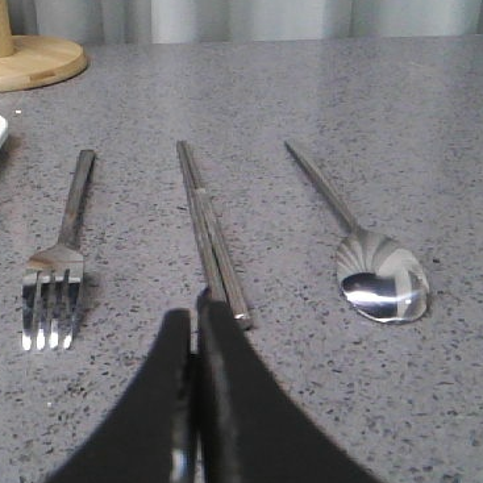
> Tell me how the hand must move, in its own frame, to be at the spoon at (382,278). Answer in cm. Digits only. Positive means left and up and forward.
-7.6, -6.1, 13.7
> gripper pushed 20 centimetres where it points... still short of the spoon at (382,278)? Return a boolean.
false
